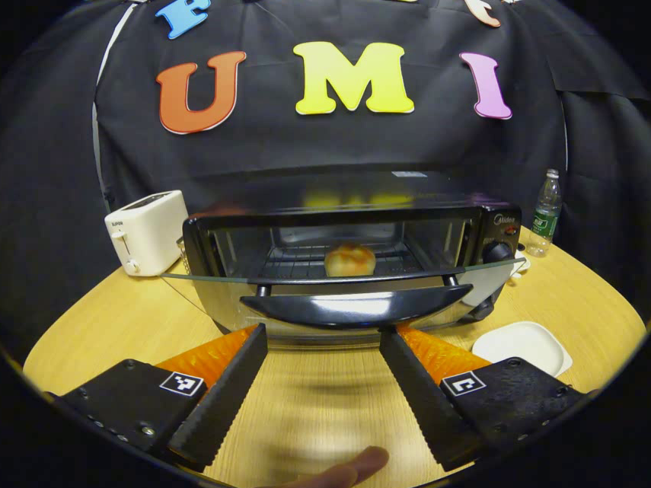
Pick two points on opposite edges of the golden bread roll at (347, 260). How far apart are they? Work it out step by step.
Physical size ≈ 6.2 cm
Edge pixels: (324, 260), (375, 260)
Apparent size = 375 − 324 = 51 px
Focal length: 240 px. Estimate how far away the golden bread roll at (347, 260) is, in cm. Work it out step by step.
Distance = focal length × physical size ÷ apparent size = 240 × 6.2 ÷ 51 = 29.2 cm
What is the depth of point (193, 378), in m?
0.065
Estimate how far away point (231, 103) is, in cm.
55.3
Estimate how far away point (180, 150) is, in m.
0.578
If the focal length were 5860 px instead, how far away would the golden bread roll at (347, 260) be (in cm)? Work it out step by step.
Distance = focal length × physical size ÷ apparent size = 5860 × 6.2 ÷ 51 = 712.4 cm
